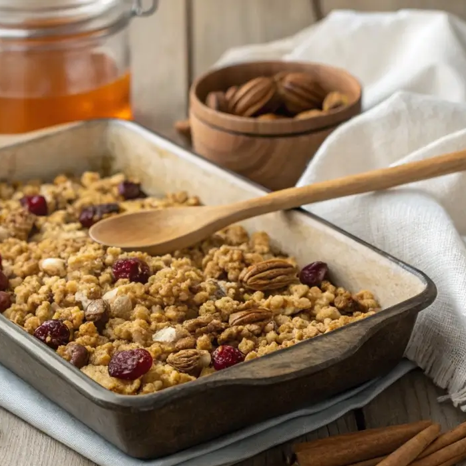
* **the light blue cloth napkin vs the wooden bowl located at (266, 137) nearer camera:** the light blue cloth napkin
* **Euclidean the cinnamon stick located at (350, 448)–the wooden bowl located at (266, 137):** 28.8cm
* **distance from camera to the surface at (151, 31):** 139.6cm
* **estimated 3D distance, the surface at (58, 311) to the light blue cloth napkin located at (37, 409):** 5.9cm
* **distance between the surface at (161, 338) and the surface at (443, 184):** 22.0cm
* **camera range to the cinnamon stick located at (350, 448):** 82.7cm
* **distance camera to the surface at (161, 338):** 86.5cm
